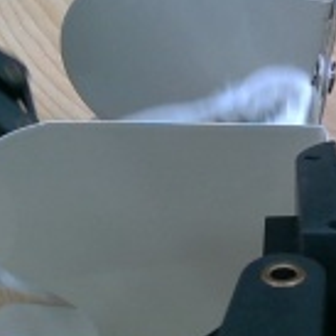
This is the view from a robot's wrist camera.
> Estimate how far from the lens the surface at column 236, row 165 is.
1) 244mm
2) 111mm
2
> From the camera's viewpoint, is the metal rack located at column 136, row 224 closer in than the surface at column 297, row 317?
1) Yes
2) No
2
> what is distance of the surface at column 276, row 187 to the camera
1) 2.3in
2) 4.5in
2
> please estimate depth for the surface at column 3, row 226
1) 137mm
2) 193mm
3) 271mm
1
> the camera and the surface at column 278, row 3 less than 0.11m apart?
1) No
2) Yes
1
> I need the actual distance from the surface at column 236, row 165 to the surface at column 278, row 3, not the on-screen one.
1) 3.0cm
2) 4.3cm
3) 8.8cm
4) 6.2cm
3
